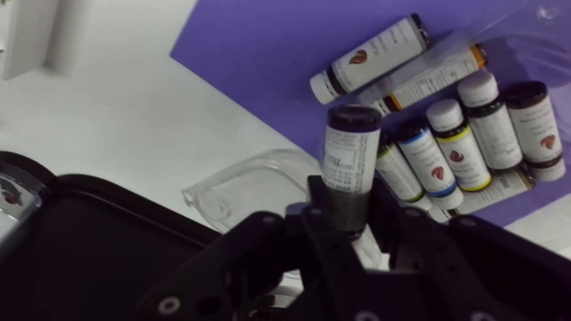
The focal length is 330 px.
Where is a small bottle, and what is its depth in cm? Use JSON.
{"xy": [352, 156], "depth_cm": 14.9}
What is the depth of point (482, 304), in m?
0.074
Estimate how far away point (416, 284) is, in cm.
9.2
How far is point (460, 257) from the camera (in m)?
0.094
